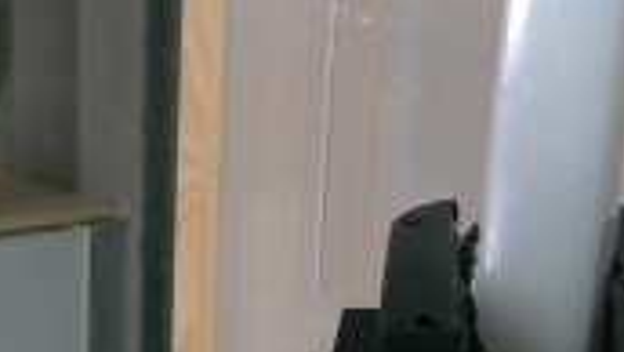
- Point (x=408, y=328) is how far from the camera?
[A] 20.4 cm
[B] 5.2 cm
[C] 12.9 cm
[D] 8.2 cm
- D
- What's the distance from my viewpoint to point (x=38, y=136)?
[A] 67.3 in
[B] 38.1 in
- A
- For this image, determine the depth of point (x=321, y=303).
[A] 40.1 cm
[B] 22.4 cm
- A
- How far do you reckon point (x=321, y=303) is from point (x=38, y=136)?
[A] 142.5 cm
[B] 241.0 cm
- A
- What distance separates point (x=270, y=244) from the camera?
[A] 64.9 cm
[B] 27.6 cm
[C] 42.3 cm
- C
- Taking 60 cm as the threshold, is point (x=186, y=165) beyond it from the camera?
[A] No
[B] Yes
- A
